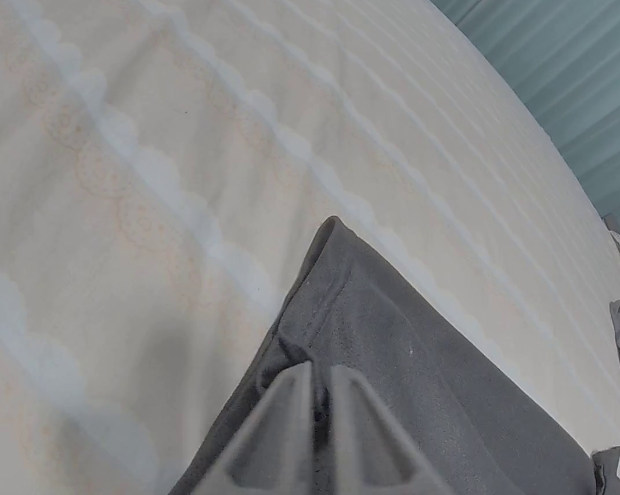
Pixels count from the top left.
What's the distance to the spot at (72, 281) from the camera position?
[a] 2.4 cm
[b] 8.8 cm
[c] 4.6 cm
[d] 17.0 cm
b

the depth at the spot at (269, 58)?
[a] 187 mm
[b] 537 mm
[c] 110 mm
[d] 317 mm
a

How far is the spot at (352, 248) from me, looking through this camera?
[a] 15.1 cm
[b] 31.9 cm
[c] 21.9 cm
a

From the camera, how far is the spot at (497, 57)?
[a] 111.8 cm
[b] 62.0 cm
a

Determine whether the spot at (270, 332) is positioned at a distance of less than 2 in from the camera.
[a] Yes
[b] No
b

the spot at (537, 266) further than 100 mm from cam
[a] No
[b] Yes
b

